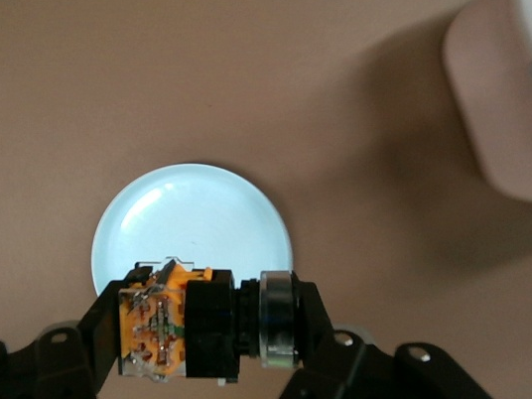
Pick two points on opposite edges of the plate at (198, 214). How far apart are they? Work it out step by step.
Physical span ≈ 17.3 cm
Opposite edges: (96, 230), (282, 221)
Apparent span = √((282 - 96)² + (230 - 221)²) = 186 px
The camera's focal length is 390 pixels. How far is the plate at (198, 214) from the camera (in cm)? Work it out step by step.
Distance from the camera = focal length × physical span / apparent span = 390 × 17.3 / 186 = 36.3 cm
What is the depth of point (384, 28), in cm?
37.6
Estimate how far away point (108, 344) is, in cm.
13.2
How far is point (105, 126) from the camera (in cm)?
37.2
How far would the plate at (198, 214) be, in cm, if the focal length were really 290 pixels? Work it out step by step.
Distance from the camera = focal length × physical span / apparent span = 290 × 17.3 / 186 = 27.0 cm
